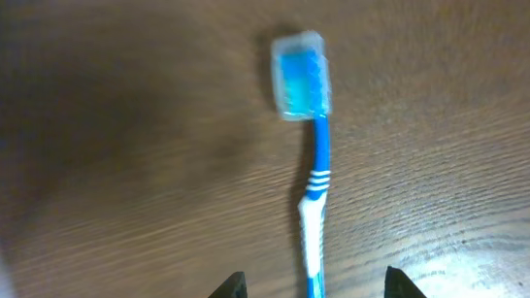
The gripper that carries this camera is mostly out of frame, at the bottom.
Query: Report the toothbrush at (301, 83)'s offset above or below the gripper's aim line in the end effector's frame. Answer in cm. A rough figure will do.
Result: 5 up
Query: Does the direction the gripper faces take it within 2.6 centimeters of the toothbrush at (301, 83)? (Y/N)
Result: N
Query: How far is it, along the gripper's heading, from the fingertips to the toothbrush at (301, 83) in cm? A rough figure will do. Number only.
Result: 8
